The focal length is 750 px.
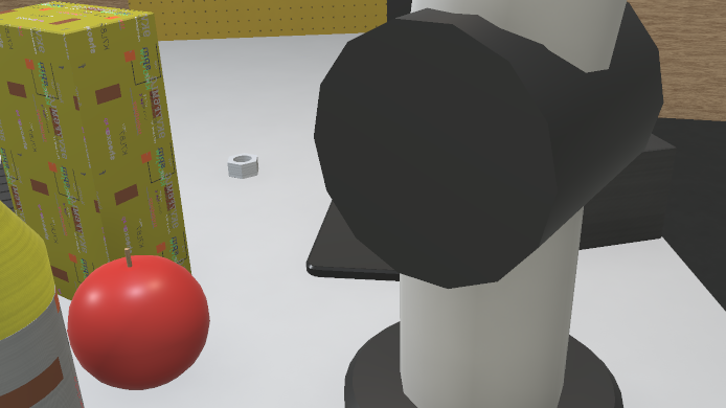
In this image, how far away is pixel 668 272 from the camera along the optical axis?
500mm

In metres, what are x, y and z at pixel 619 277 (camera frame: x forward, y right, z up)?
(0.495, 0.168, -0.048)

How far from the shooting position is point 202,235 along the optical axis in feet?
1.851

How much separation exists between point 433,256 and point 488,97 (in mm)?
65

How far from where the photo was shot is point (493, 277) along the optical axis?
10.15 inches

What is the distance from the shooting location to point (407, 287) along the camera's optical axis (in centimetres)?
31.3

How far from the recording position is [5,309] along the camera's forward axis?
0.257 metres

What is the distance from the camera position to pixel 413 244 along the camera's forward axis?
0.899 ft

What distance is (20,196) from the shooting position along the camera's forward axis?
0.469 m

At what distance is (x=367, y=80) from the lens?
10.23 inches

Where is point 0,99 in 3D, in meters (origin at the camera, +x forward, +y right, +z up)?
(0.440, -0.215, 0.062)

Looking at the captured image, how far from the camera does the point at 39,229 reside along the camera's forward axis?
47.2 centimetres

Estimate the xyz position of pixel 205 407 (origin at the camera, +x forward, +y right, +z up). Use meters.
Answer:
(0.386, -0.082, -0.106)
